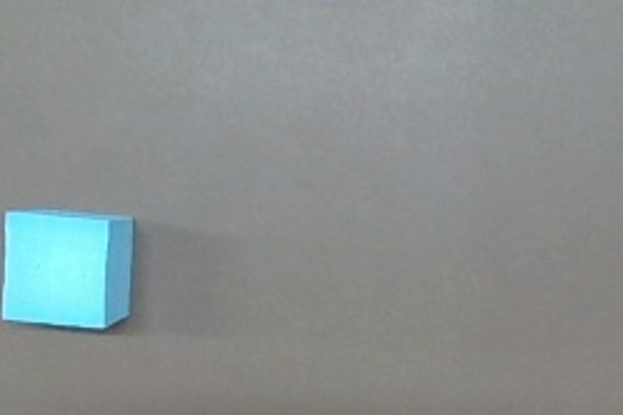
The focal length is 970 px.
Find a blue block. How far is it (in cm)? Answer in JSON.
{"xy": [68, 263], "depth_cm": 53.4}
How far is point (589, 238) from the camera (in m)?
0.588
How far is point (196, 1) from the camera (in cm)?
56.8
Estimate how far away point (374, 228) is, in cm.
59.0
